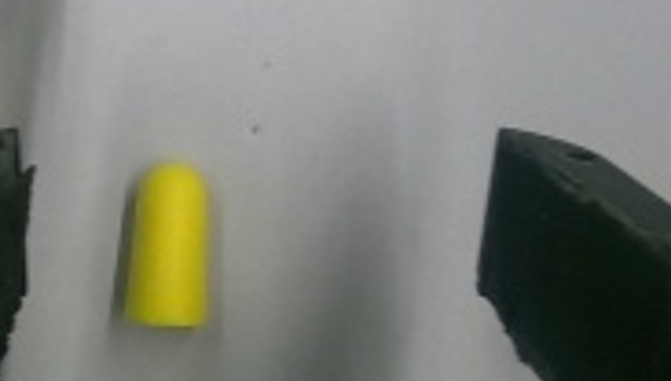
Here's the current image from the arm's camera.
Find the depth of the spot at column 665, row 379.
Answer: 7.2 cm.
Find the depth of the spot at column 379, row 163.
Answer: 13.5 cm.
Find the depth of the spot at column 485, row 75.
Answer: 13.9 cm.
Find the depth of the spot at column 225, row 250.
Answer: 12.9 cm.
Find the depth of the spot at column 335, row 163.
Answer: 13.3 cm.
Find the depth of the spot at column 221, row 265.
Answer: 12.9 cm.
